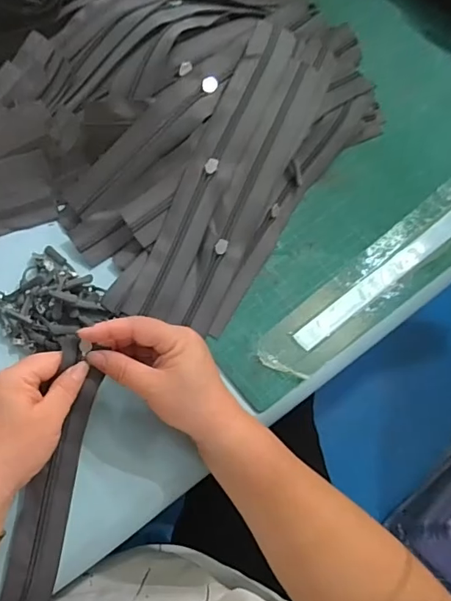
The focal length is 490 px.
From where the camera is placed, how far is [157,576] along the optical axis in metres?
0.414

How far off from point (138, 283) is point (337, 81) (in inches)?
10.90

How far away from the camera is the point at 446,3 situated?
635mm

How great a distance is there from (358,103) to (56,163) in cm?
30.0

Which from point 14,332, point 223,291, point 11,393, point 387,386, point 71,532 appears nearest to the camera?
point 11,393

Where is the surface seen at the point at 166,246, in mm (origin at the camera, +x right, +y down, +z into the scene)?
(-59, -44, 454)

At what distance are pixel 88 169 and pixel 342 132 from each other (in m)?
0.247

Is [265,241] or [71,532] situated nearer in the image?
[71,532]

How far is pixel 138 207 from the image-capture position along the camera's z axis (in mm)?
459

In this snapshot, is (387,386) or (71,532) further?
(387,386)

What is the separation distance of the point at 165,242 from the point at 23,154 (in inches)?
6.14

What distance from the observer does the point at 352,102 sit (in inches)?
21.67

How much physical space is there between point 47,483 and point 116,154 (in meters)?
0.299

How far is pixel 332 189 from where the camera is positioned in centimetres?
53.2

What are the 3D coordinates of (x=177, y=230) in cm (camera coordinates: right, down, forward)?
(-5.0, -5.7, 45.7)

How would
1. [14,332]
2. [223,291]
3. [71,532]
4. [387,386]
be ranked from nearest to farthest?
1. [71,532]
2. [14,332]
3. [223,291]
4. [387,386]

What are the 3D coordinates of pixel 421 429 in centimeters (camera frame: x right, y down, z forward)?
(45.0, 32.9, 125.1)

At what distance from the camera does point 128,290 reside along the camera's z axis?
43.6cm

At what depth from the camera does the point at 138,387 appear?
35.7cm

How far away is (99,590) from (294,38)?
0.546m

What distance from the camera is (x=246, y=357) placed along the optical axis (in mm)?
443

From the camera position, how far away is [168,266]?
44.7 cm
